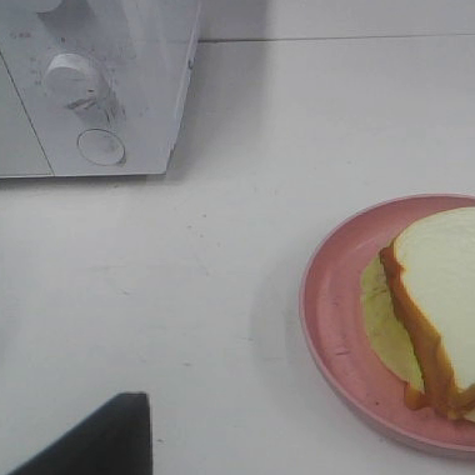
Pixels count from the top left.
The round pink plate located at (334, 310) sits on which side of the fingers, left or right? Right
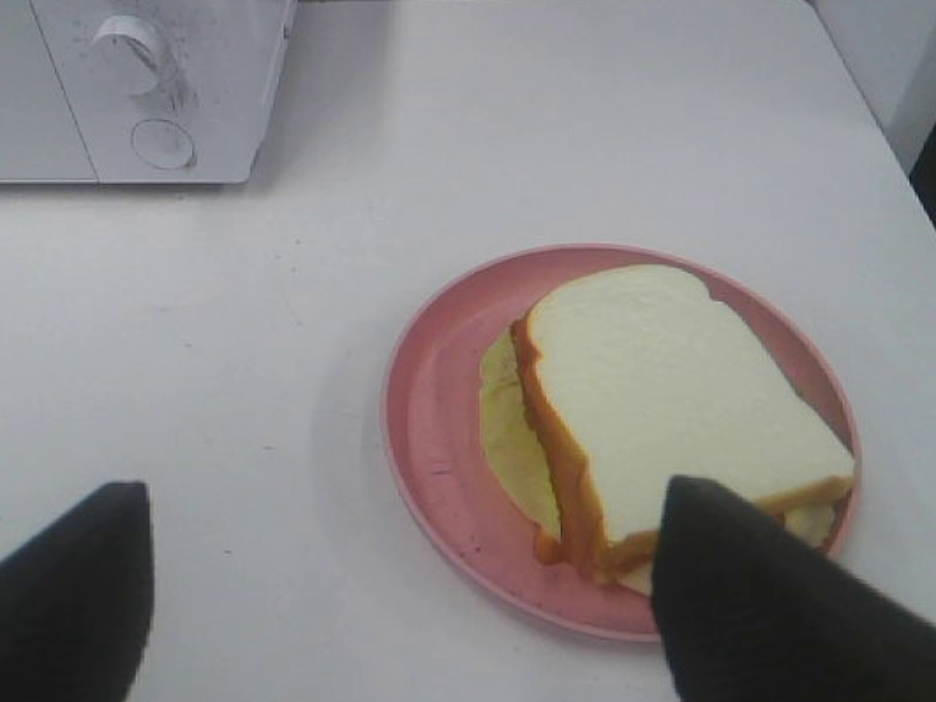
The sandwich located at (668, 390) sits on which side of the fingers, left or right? Right
